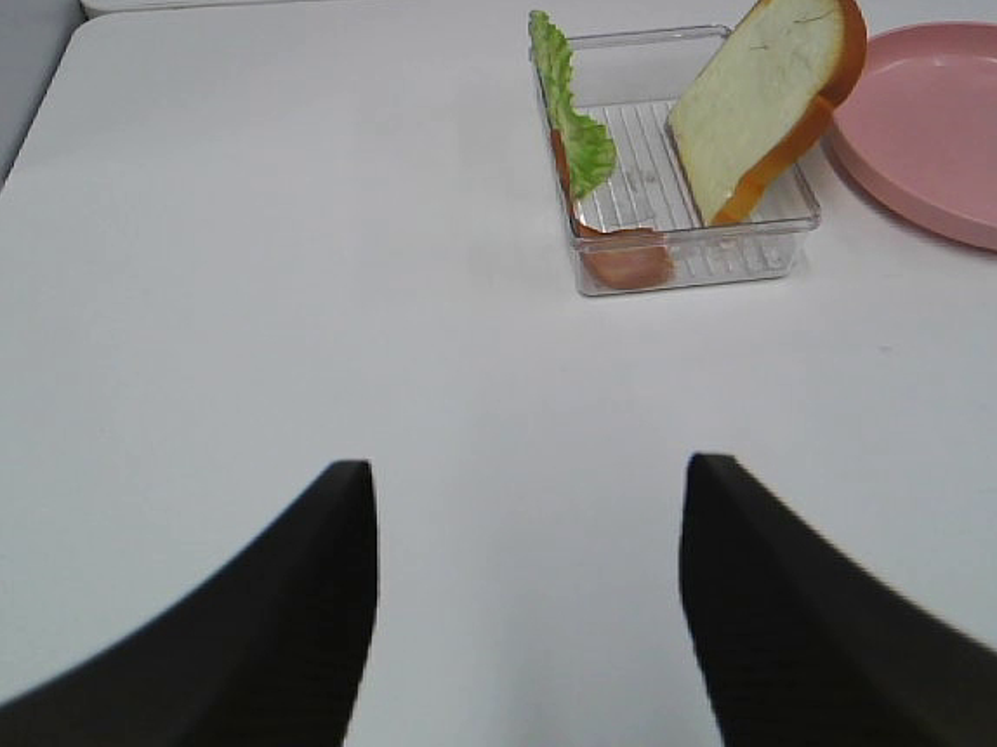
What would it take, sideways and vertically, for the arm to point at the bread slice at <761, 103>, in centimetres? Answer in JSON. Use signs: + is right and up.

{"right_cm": 13.8, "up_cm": 0.0}

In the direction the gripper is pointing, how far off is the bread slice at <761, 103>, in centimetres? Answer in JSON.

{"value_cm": 38.3}

